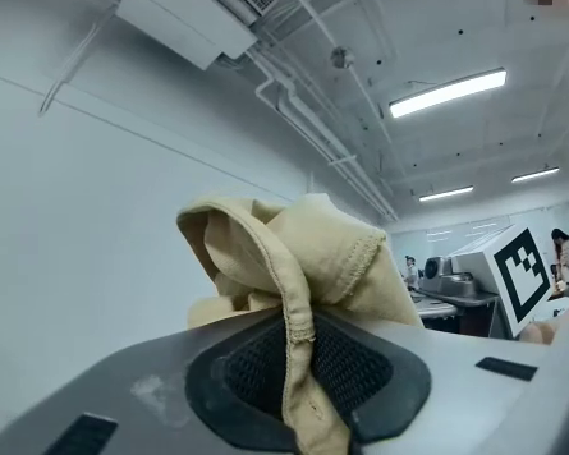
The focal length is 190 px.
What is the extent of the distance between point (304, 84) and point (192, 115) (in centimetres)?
115.0

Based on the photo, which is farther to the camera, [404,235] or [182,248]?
[404,235]

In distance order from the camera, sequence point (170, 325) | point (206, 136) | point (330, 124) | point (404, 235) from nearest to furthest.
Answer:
point (170, 325) → point (206, 136) → point (330, 124) → point (404, 235)

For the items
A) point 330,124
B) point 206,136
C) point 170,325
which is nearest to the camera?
point 170,325

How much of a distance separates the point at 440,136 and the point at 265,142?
3282mm

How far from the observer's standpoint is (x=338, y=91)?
2.15 meters

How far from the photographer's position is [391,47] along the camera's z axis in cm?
142.8

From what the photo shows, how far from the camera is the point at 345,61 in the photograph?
43.37 inches

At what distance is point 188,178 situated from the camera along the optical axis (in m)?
1.31

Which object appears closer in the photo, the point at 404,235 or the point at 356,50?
the point at 356,50

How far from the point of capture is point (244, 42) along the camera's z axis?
1019mm

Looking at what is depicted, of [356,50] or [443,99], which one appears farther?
[356,50]

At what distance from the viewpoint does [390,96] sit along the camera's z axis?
6.784 feet

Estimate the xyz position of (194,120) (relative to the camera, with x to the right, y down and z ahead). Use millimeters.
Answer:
(-740, -855, 1369)

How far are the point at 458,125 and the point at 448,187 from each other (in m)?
2.00

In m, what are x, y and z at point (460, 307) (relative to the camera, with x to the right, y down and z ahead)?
(0.119, 0.058, 0.098)

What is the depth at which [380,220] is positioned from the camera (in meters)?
5.34

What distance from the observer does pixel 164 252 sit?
113.8 centimetres

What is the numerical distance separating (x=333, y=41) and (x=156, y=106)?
1.41 meters

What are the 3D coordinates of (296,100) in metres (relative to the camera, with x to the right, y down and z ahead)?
(0.090, -1.114, 1.486)

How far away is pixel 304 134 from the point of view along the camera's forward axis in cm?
190.6

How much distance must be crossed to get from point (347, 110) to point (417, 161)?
2.34 m

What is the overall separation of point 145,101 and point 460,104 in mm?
3947
